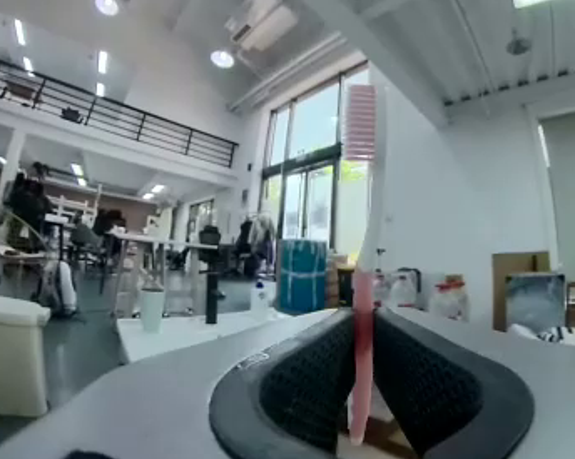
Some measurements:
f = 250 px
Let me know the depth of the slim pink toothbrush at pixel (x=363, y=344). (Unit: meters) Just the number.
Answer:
0.107
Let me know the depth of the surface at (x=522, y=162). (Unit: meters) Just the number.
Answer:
1.808
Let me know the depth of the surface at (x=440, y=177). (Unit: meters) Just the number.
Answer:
2.567
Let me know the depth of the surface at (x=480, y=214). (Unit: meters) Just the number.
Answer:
2.187
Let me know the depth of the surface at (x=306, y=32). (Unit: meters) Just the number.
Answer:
4.219
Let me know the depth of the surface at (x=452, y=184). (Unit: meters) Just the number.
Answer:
2.450
